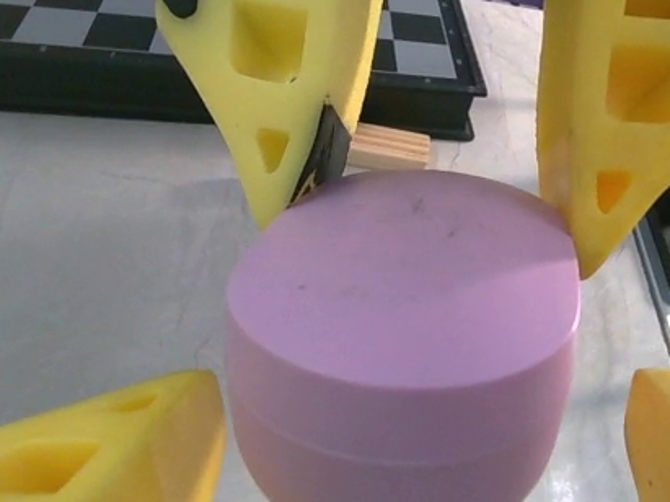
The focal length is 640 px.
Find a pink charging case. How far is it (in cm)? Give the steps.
Position in the image: (405, 308)
Edges: (227, 361), (573, 361)
Span in pixels = 573 - 227 = 346 px
Actual span ≈ 3.9 cm
Depth = focal length · actual span / span in pixels = 640 · 3.9 / 346 = 7.2 cm
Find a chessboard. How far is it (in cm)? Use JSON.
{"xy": [39, 25], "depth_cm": 39.8}
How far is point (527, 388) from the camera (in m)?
0.068
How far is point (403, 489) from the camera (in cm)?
6.7
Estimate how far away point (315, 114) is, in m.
0.087
